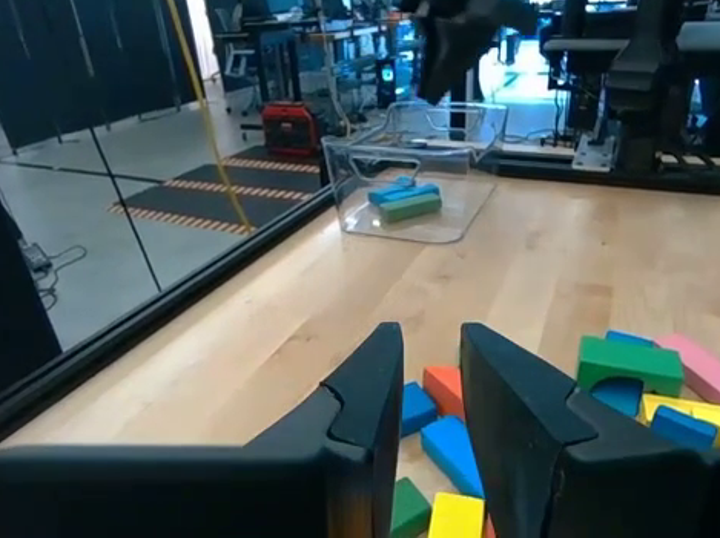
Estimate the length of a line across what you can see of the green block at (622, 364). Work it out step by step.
Real size: about 6.0 cm
Endpoints: (579, 362), (682, 369)
Size in pixels = sqrt((682 - 579)^2 + (369 - 362)^2) = 103 px
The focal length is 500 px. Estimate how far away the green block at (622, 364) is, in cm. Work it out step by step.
Distance from the camera = focal length * real size / size in pixels = 500 * 6.0 / 103 = 29.1 cm
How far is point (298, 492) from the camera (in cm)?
3.5
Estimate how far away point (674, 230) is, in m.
0.540
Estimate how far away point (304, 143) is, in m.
3.625
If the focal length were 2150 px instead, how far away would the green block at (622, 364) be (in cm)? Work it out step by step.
Distance from the camera = focal length * real size / size in pixels = 2150 * 6.0 / 103 = 125.2 cm
